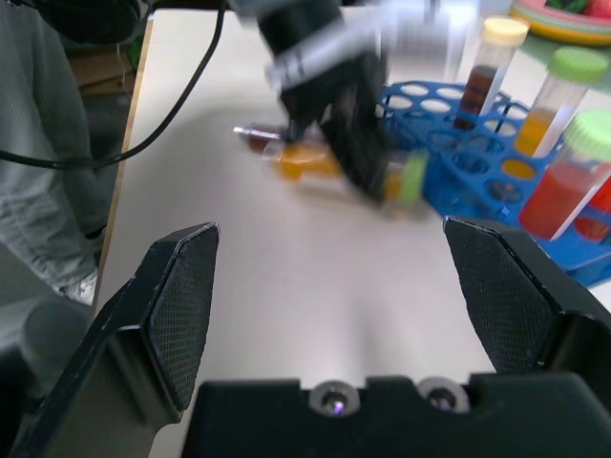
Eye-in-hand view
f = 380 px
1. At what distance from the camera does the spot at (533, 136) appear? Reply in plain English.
It's about 11.0 inches away.
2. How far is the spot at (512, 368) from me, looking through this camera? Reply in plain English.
The spot at (512, 368) sits about 2.9 inches away.
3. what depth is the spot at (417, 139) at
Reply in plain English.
Estimated at 12.0 inches.
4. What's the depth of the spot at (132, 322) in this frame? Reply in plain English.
2.4 inches.
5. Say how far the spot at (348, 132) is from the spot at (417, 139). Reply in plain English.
3.4 inches
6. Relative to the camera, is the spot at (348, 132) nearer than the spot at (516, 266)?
No.
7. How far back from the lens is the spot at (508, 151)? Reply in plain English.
About 11.4 inches from the camera.
